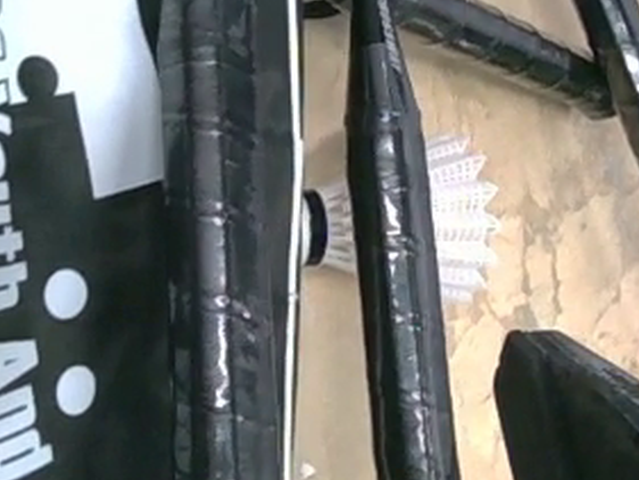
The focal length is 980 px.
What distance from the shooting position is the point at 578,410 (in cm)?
12.0

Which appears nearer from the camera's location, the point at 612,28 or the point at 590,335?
the point at 612,28

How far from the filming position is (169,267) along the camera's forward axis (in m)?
0.235

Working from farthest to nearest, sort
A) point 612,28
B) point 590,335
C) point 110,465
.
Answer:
point 590,335 > point 612,28 > point 110,465

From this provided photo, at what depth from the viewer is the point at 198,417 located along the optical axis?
22.2 centimetres

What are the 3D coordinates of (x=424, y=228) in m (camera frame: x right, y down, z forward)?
(0.031, -0.004, 0.293)

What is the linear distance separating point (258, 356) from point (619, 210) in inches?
11.39

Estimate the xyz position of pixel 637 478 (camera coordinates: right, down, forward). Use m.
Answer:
(0.032, 0.024, 0.101)

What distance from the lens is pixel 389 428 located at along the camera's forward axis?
0.287 metres

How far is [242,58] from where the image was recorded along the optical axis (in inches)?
9.66

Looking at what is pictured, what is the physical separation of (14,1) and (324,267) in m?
0.164

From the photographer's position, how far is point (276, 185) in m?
0.282

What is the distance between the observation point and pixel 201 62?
0.783 feet

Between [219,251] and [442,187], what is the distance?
0.118 meters

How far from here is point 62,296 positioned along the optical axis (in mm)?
236

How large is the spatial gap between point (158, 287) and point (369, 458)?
134mm

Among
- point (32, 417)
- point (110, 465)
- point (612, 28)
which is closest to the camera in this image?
point (32, 417)

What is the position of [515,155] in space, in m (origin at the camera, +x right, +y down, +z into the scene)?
(0.084, -0.037, 0.426)

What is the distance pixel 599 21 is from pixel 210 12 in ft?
0.738

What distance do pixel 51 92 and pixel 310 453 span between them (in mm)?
166

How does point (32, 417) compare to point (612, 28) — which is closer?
point (32, 417)

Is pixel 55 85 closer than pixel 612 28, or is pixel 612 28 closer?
pixel 55 85

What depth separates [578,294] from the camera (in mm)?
441
